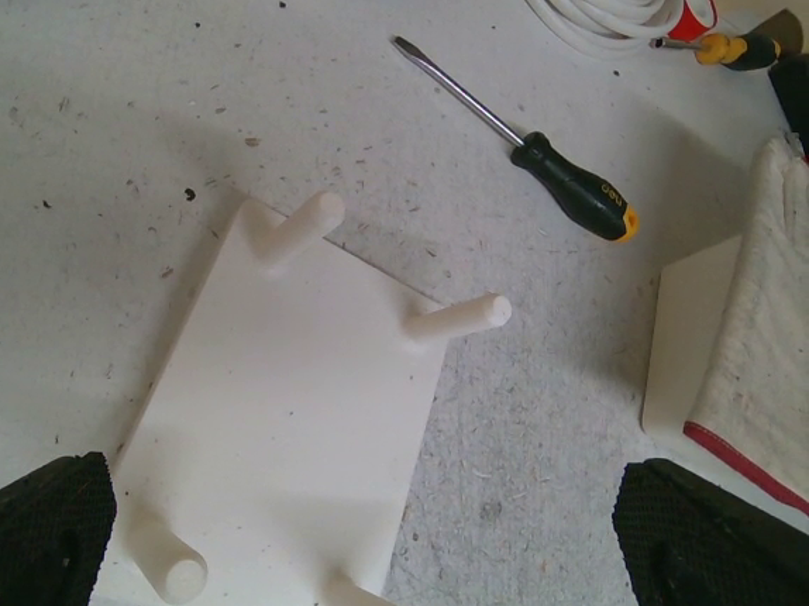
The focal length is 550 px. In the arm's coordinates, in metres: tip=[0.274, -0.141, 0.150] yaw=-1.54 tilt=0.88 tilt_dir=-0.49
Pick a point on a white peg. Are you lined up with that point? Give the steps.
White peg: at (488, 312)
Going straight down, the gripper lands at: (189, 473)
Error right in the image ≈ 0.093 m
Error up in the image ≈ 0.060 m
Image right, in the arm's axes = (cos(yaw), sin(yaw)) = (cos(-1.54), sin(-1.54)) = (0.031, -1.000)
Image up, in the arm's axes = (-sin(yaw), cos(yaw)) = (1.000, 0.031)
Move = error right * image right + error up * image up = 0.093 * (0.031, -1.000) + 0.060 * (1.000, 0.031) = (0.063, -0.091) m
Target = tip + move = (0.274, -0.141) + (0.063, -0.091) = (0.337, -0.232) m
Length of the move = sqrt(0.063^2 + (-0.091)^2) = 0.111 m
Lined up (within 0.02 m)? 0.111 >= 0.02, so no
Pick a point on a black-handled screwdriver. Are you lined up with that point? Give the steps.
Black-handled screwdriver: at (588, 198)
Going straight down, the gripper lands at: (189, 473)
Error right in the image ≈ 0.226 m
Error up in the image ≈ 0.162 m
Image right, in the arm's axes = (cos(yaw), sin(yaw)) = (cos(-1.54), sin(-1.54)) = (0.031, -1.000)
Image up, in the arm's axes = (-sin(yaw), cos(yaw)) = (1.000, 0.031)
Move = error right * image right + error up * image up = 0.226 * (0.031, -1.000) + 0.162 * (1.000, 0.031) = (0.169, -0.221) m
Target = tip + move = (0.274, -0.141) + (0.169, -0.221) = (0.443, -0.362) m
Length of the move = sqrt(0.169^2 + (-0.221)^2) = 0.278 m
Lined up (within 0.02 m)? 0.278 >= 0.02, so no
